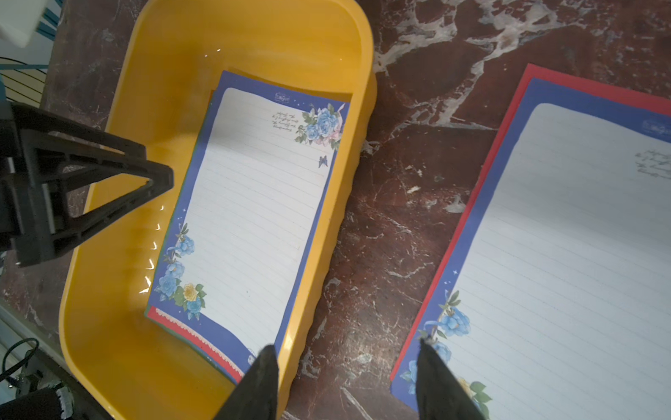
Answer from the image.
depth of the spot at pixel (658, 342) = 7 in
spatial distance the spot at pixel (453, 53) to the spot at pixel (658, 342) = 9 in
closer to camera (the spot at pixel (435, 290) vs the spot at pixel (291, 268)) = the spot at pixel (435, 290)
